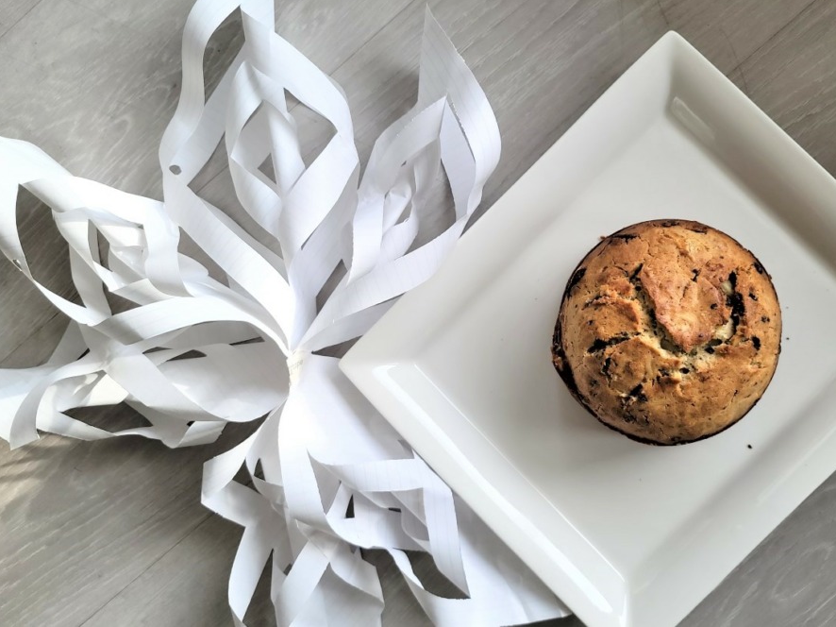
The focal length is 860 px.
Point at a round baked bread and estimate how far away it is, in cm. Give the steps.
Location: (667, 332)
Opposite edges: (559, 369), (776, 295)
Size in the image = √((776 - 559)² + (369 - 295)²) = 229 px
Actual size ≈ 8.5 cm
Depth = focal length · actual size / size in the image = 860 · 8.5 / 229 = 31.9 cm
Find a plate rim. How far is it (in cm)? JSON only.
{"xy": [468, 472], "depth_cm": 35.6}
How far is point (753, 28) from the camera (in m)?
0.373
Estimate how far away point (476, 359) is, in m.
0.366
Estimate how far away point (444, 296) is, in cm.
35.8
